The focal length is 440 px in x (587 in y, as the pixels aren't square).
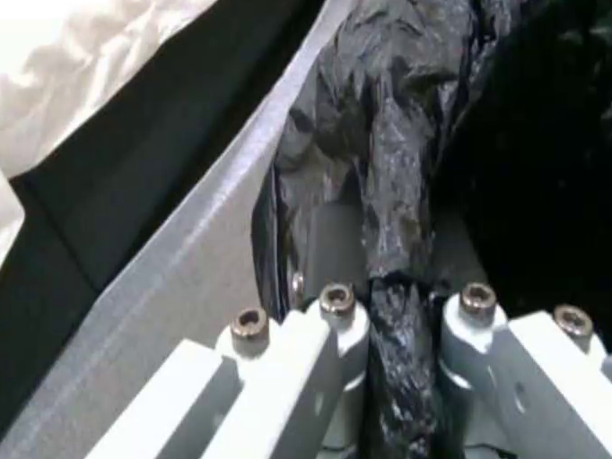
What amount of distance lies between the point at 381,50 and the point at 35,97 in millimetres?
299

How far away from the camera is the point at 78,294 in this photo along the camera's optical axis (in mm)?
435

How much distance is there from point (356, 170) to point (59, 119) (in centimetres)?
32.0

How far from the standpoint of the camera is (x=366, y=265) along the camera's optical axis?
0.100 m

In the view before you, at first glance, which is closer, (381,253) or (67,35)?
(381,253)

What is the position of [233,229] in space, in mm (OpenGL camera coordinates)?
(-87, 1, -544)

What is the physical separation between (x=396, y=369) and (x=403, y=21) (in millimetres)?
67

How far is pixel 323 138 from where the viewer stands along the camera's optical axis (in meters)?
0.128

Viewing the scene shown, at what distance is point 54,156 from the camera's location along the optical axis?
39.0cm

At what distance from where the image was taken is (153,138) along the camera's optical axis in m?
0.474

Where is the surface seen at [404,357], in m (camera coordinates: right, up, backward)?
(0.020, -0.020, -0.089)

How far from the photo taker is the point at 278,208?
5.52 inches

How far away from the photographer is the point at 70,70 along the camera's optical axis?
34.4cm

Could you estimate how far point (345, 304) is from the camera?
0.090m

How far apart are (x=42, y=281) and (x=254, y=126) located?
282 mm

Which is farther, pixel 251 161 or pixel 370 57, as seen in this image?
pixel 251 161

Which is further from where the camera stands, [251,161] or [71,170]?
[251,161]
